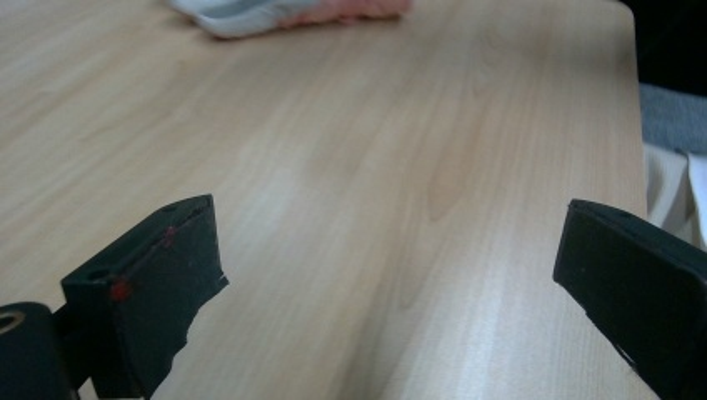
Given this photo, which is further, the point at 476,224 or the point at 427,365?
the point at 476,224

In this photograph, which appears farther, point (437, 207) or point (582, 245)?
point (437, 207)

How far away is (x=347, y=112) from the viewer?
10.42 inches

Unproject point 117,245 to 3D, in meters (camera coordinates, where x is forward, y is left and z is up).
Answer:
(0.066, 0.043, -0.009)

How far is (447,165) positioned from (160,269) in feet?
0.669

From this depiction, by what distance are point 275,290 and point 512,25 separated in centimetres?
34.0

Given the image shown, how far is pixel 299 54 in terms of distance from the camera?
30.1 cm

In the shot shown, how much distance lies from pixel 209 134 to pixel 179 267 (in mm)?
189

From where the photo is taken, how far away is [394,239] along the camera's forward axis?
0.206 meters

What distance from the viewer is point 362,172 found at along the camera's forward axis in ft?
0.764

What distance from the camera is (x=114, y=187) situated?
21.3 centimetres

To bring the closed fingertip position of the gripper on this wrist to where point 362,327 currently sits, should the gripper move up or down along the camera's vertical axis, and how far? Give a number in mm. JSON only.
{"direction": "down", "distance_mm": 56}

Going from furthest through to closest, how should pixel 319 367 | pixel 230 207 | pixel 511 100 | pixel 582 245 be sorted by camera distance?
pixel 511 100 > pixel 230 207 > pixel 319 367 > pixel 582 245

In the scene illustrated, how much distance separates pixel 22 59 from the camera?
273 mm

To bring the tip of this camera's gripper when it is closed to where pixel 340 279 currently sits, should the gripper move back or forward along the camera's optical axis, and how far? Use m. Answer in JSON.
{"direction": "forward", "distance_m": 0.077}

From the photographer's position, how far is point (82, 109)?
24.8cm

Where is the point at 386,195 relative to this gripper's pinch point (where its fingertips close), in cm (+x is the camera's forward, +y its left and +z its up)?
(11.1, -1.0, 0.9)

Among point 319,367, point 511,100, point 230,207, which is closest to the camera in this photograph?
point 319,367

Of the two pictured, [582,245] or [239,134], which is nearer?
[582,245]

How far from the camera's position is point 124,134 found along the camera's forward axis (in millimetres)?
237

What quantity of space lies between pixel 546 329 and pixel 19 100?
1.186ft

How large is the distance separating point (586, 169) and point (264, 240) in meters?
0.221

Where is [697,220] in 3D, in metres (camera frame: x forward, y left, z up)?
(0.228, -0.221, -0.014)

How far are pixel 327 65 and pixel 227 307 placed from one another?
20.5 cm

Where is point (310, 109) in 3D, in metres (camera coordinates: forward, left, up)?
(0.263, 0.030, 0.066)

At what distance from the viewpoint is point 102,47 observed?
0.289 m

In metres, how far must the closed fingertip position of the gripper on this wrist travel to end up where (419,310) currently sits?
0.089
